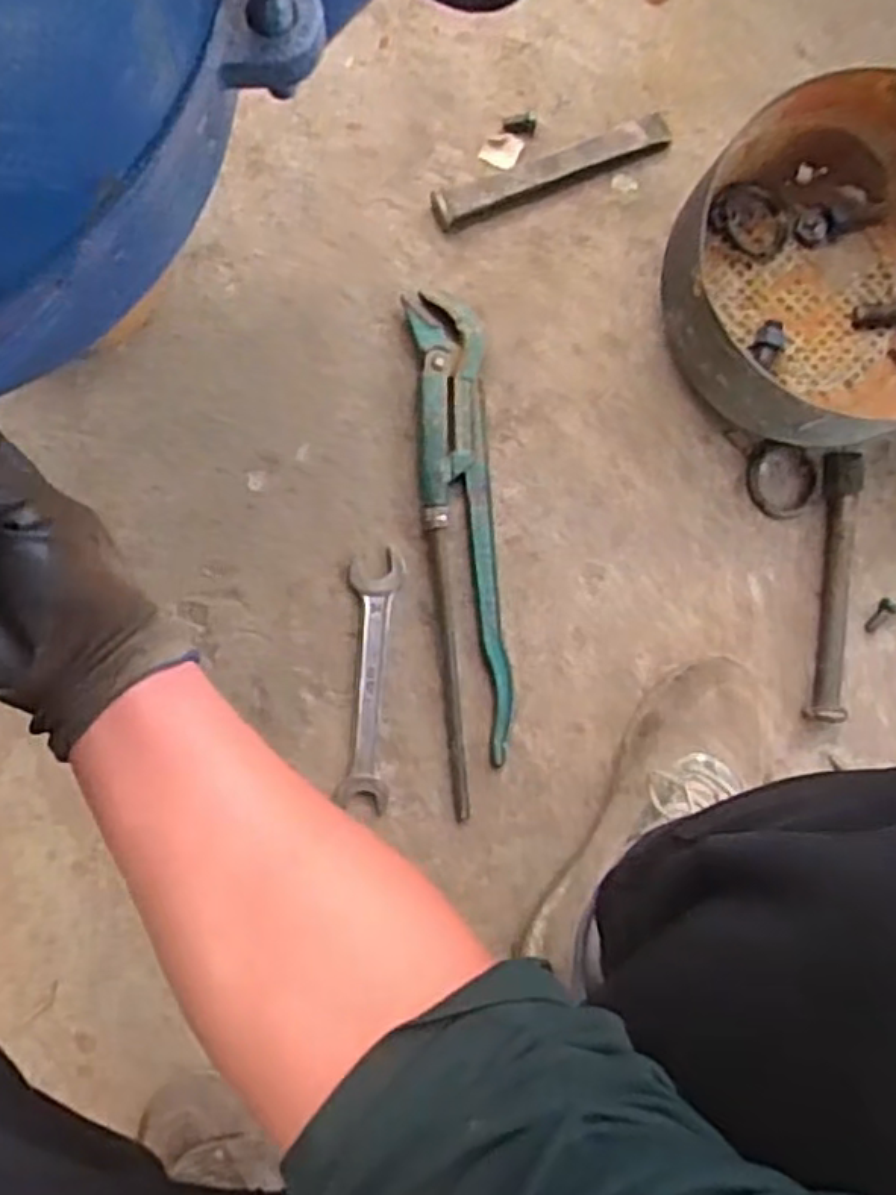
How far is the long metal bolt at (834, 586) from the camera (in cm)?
73.9
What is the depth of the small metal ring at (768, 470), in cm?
76.0
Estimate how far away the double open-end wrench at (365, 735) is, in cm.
73.5
